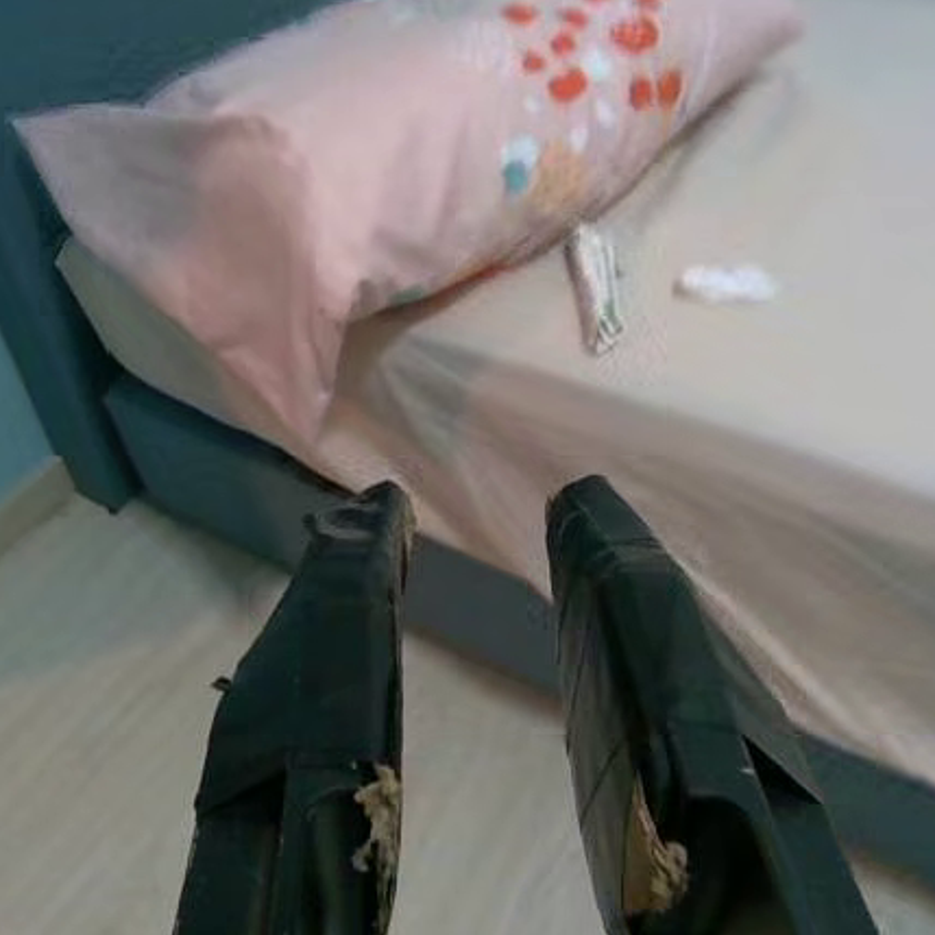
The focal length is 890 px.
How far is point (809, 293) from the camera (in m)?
0.654
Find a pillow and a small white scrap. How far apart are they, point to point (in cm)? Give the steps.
Pillow: pixel (391, 149), depth ≈ 61.3 cm
Small white scrap: pixel (739, 284), depth ≈ 66.4 cm
Offset across the image ≈ 27.6 cm
Depth offset = 66.4 - 61.3 = 5.1 cm
Straight-line distance = sqrt(offset across the image^2 + depth offset^2) = sqrt(27.6^2 + 5.1^2) = 28.1 cm
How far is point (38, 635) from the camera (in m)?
0.992
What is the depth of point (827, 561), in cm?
57.7
